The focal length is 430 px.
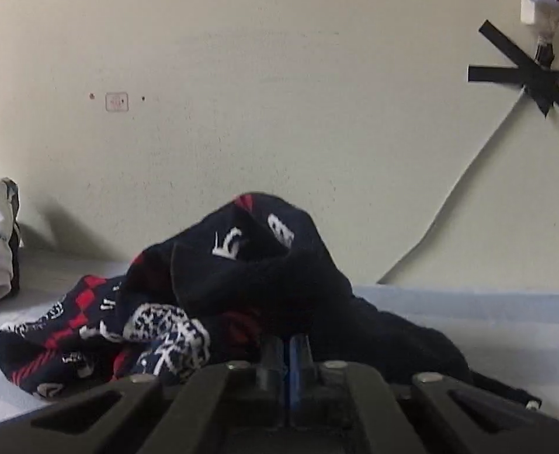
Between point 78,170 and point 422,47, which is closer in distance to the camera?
point 422,47

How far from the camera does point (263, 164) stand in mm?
438

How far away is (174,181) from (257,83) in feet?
0.460

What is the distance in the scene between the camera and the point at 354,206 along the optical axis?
1.409 feet

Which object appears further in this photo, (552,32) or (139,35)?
(139,35)

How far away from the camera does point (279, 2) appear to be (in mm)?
385

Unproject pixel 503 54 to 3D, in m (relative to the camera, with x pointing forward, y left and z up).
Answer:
(0.351, -0.210, 0.167)

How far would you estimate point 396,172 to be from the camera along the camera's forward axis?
41.0 centimetres

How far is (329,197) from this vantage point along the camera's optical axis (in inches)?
17.06

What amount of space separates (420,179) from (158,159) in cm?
27.7

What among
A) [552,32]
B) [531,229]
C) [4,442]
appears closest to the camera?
[4,442]

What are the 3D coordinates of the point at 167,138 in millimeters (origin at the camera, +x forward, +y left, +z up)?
(452, 120, 96)

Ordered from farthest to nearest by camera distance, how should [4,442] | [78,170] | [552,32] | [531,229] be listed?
[78,170] → [531,229] → [552,32] → [4,442]

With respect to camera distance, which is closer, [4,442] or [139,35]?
[4,442]

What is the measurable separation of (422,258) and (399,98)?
16.2cm

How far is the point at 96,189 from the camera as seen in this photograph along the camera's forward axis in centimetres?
49.2

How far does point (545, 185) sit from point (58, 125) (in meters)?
0.553

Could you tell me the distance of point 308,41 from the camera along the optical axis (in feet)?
1.284

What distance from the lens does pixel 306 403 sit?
0.091 metres

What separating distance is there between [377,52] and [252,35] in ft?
0.399

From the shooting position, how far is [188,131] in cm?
44.4

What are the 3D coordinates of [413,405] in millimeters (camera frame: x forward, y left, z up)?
(80, -27, -36)

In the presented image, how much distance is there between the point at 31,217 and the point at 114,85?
8.94 inches
